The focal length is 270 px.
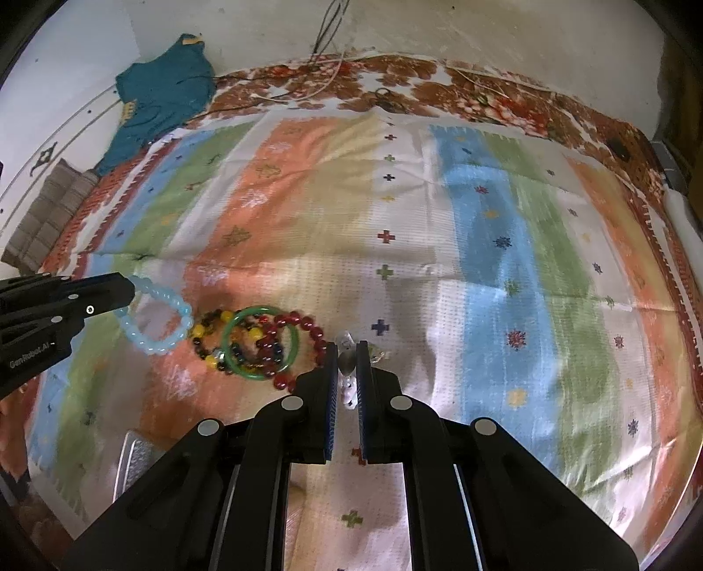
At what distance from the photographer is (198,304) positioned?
27.4 centimetres

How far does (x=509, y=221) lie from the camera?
311mm

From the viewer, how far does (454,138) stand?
43.4 cm

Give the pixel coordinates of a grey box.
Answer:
[132,466]

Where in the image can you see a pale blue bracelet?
[154,321]

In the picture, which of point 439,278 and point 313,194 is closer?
point 439,278

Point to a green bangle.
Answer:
[259,343]

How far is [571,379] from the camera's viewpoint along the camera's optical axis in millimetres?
203

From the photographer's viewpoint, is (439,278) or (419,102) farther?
(419,102)

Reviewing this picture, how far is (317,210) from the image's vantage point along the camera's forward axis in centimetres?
33.6

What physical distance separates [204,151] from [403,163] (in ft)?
1.354

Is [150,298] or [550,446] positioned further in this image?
[150,298]

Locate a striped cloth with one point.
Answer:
[483,229]

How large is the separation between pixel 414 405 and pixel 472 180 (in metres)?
0.386

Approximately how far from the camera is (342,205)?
336 millimetres

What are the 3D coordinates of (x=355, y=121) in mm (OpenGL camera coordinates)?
(8, 329, -465)

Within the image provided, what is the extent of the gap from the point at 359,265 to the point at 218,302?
161mm

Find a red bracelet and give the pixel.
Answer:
(303, 347)

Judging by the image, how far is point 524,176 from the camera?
37.5 cm

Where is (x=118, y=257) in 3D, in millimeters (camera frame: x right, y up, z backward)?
(-373, 48, -313)

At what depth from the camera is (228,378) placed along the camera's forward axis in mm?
233

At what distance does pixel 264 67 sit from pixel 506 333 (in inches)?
39.79
